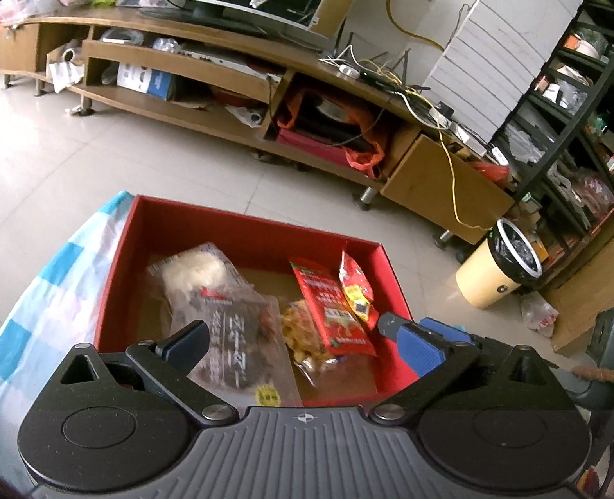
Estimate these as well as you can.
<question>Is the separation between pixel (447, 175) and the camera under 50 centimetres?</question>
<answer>No</answer>
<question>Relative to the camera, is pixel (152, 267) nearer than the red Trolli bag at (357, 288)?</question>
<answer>Yes</answer>
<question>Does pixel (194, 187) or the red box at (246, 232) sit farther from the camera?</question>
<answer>Between pixel (194, 187) and the red box at (246, 232), the object deeper in the scene is pixel (194, 187).</answer>
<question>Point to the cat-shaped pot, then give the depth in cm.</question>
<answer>I don't see the cat-shaped pot anywhere in the frame.</answer>
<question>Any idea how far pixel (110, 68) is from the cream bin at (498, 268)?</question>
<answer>The Euclidean distance from pixel (110, 68) to the cream bin at (498, 268) measures 152.5 centimetres.</answer>
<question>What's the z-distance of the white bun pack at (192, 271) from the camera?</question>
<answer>The distance between the camera and the white bun pack at (192, 271) comes out to 23.4 centimetres.</answer>
